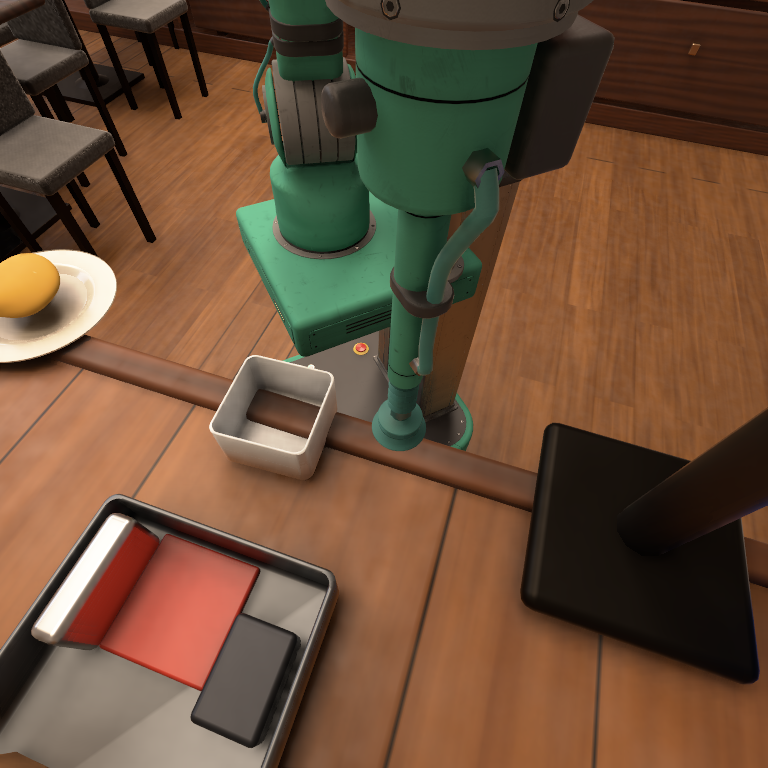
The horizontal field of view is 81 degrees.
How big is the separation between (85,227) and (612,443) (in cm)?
242.7

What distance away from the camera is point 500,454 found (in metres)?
1.498

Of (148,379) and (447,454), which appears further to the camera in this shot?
(148,379)

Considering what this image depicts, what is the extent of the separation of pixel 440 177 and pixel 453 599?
35.1cm

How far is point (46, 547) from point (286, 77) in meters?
0.562

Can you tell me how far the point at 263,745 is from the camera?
12.42 inches

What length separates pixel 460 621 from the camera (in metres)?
0.367

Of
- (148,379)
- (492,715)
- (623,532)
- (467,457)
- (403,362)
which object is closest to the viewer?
(403,362)

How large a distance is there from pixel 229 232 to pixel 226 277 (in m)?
0.302

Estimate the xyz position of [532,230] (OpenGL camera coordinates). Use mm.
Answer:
(713, 737, -2167)

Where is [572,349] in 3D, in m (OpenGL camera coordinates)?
(0.735, 0.134, -1.760)

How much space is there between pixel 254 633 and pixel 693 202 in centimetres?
285.5

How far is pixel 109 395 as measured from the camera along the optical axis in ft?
1.566

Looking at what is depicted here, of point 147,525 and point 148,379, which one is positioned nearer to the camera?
point 147,525

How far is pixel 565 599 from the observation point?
1.169ft

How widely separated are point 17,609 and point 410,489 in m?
0.336

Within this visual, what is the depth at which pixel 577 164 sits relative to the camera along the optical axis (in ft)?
8.220

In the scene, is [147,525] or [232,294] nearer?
[147,525]

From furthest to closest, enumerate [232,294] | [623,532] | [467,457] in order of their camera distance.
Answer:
[232,294], [467,457], [623,532]

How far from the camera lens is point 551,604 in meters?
0.355

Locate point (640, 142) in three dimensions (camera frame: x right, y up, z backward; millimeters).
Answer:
(1511, 1422, -2659)

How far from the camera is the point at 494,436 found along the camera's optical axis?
1.535 metres

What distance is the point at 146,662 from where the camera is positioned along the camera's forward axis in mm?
333
